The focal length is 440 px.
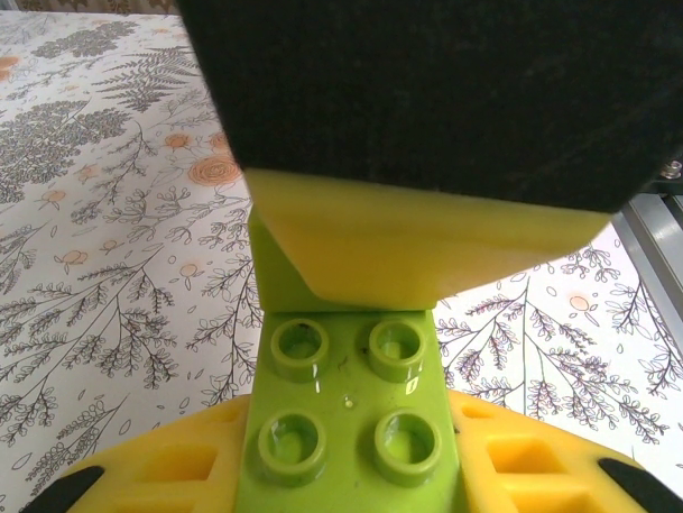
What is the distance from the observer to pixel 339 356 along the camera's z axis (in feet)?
0.24

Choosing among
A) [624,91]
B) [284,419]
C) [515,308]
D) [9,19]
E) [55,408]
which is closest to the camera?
[624,91]

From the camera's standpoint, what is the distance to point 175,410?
0.585 ft

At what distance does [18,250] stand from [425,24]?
28.7 cm

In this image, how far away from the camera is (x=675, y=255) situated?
243mm

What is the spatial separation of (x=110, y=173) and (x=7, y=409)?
17.5 cm

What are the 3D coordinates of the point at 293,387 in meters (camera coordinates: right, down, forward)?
(-0.008, 0.021, 0.069)

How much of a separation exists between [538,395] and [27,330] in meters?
0.24

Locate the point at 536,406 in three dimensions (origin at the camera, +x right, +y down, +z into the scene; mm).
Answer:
(80, 62, 178)

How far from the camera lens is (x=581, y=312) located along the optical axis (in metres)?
0.21

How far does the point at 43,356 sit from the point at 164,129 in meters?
0.21

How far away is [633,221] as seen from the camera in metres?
0.26

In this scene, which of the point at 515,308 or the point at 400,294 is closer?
the point at 400,294

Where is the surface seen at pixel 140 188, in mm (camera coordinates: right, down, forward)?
(-134, -46, 289)

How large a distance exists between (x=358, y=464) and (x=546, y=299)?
18.9cm

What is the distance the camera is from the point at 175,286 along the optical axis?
22.7cm

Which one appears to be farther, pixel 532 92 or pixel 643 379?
pixel 643 379

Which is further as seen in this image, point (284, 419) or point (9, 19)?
point (9, 19)

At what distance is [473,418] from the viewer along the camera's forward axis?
3.13 inches

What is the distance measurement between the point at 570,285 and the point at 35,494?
249mm

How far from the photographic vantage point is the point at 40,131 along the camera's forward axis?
13.58 inches

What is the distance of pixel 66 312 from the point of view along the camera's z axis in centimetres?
21.5

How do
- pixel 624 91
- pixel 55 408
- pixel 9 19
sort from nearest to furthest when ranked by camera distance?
pixel 624 91 → pixel 55 408 → pixel 9 19
